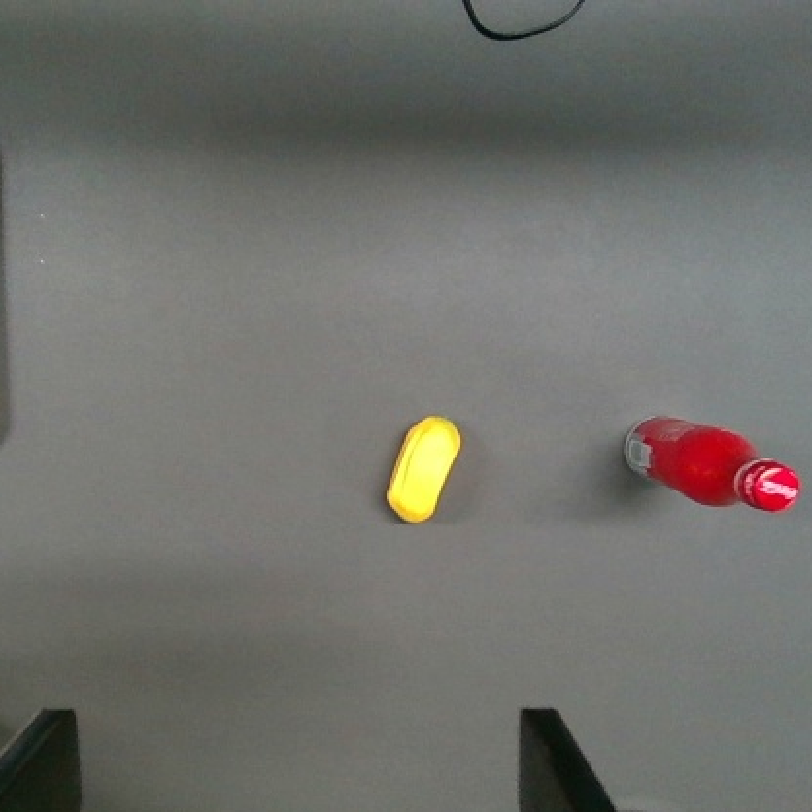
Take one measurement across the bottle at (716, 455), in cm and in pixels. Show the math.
Physical size ≈ 4.9 cm
Edges: (698, 502), (726, 430)
Apparent size = √((726 - 698)² + (502 - 430)²) = 77 px
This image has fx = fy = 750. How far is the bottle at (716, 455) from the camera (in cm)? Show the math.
Distance = focal length × physical size / apparent size = 750 × 4.9 / 77 = 47.7 cm
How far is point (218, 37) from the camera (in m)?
0.56
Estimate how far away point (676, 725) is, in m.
0.63
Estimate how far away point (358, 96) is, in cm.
56.8
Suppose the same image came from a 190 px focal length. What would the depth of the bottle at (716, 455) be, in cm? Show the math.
Distance = focal length × physical size / apparent size = 190 × 4.9 / 77 = 12.1 cm
